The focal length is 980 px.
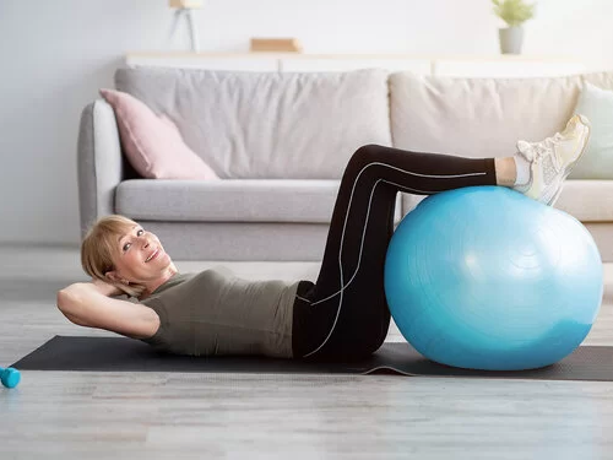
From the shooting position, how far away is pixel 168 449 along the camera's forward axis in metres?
1.81

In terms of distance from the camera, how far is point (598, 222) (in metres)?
3.63

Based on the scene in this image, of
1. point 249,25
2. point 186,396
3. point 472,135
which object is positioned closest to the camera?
point 186,396

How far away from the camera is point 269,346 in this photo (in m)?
2.52

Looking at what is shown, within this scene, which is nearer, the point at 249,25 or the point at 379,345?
the point at 379,345

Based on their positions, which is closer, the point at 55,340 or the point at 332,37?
the point at 55,340

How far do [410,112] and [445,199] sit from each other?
2.07 meters

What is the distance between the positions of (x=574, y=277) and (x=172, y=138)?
7.21 feet

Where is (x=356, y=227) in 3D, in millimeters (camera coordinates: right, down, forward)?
(123, -6, 2445)

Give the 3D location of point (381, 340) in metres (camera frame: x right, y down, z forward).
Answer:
(0.19, 0.28, 2.54)

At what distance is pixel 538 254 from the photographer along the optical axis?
2268mm

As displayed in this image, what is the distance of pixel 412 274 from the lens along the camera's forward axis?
234 cm

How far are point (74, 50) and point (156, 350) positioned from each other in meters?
3.48

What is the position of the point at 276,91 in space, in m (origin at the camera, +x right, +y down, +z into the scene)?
(-0.14, -0.62, 4.43)

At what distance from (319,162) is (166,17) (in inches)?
76.1

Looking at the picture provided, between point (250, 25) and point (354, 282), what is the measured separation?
141 inches

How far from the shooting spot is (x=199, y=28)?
5.74 meters

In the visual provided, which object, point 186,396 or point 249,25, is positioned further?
point 249,25

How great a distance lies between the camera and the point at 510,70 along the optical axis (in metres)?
5.46

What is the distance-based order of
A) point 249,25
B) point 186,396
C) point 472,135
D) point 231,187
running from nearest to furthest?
point 186,396, point 231,187, point 472,135, point 249,25

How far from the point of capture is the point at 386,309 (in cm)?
249

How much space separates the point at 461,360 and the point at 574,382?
0.89 feet

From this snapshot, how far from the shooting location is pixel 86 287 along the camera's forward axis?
7.84 ft
